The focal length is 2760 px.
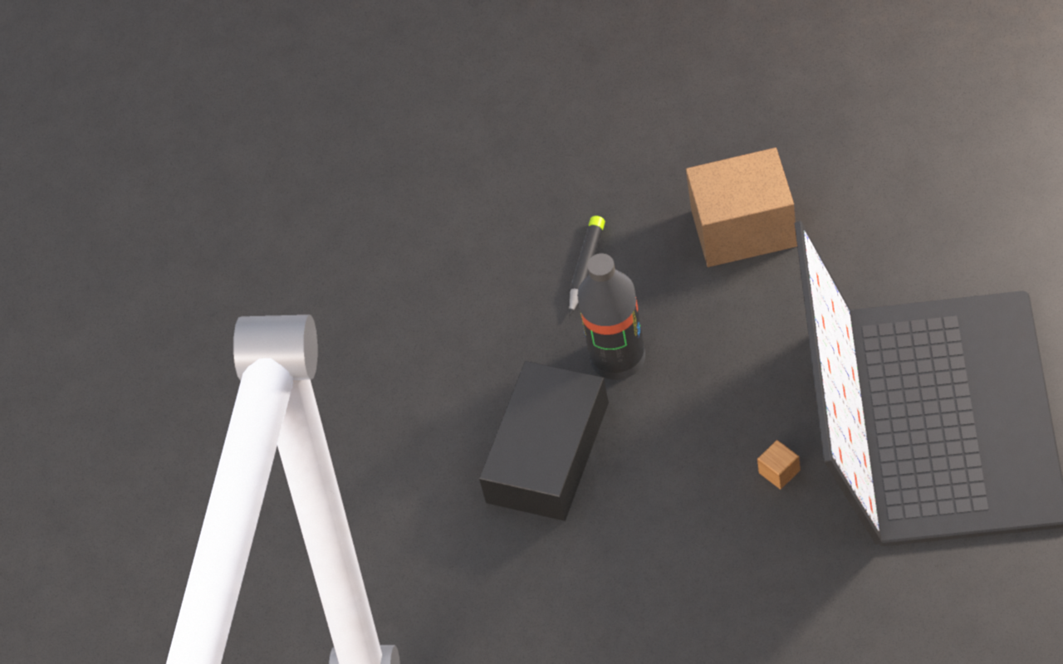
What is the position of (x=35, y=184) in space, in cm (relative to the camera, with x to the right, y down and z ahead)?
(-63.5, -18.9, 352.9)

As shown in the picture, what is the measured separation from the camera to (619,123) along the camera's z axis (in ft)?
11.36

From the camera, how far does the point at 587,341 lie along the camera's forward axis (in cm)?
321.5

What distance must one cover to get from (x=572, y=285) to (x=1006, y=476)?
57.3 centimetres

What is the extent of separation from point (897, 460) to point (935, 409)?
0.08m

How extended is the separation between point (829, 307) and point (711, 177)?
0.26 metres

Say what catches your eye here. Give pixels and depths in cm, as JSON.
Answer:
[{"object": "box", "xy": [544, 441], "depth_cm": 314.7}, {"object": "marker", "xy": [584, 257], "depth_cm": 333.2}]

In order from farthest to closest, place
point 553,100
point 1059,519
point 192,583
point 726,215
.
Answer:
point 553,100
point 726,215
point 1059,519
point 192,583

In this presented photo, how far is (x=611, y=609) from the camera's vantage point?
10.104 ft

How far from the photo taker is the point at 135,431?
329.6cm

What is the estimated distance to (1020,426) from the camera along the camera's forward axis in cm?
313.0

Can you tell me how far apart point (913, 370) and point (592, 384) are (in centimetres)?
37.2

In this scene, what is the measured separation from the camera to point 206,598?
8.035 ft

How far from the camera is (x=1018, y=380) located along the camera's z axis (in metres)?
3.16

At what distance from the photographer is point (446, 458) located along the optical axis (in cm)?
321.9

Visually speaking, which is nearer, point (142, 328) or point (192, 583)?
point (192, 583)

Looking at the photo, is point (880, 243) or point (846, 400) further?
point (880, 243)

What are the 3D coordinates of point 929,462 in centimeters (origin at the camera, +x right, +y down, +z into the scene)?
(45.0, 14.8, 311.9)
